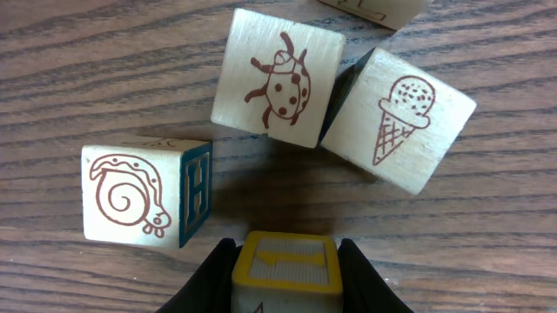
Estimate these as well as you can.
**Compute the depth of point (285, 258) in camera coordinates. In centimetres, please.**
8.5

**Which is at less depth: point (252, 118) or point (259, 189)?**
point (252, 118)

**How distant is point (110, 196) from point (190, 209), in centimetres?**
2.3

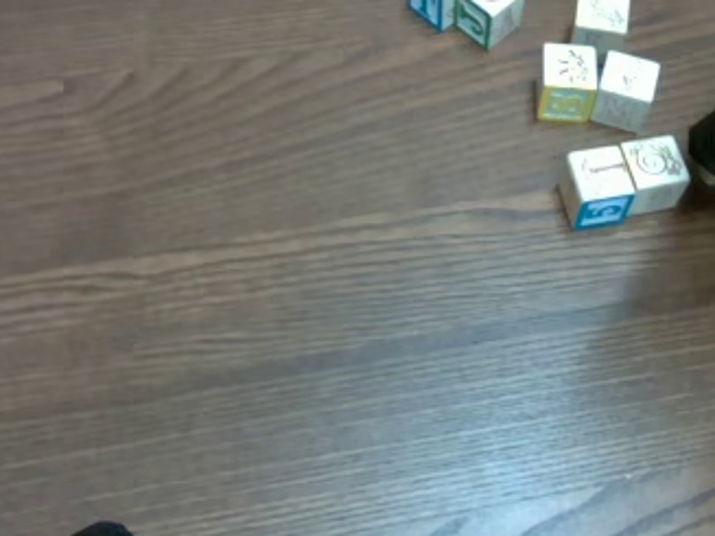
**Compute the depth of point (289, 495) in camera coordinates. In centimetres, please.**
32.7

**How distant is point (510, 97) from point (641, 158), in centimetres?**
9.4

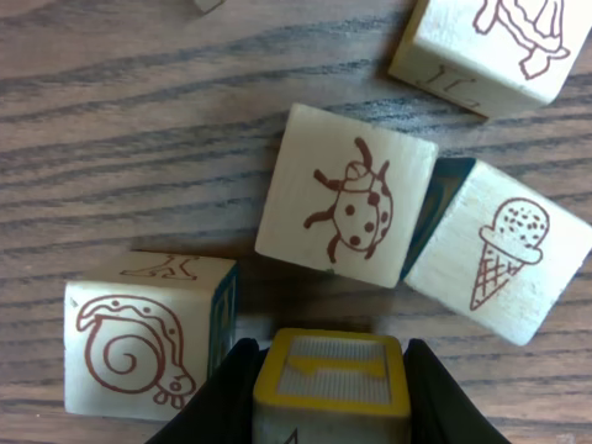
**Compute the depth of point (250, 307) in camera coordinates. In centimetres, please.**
11.3

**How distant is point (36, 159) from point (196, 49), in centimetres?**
5.2

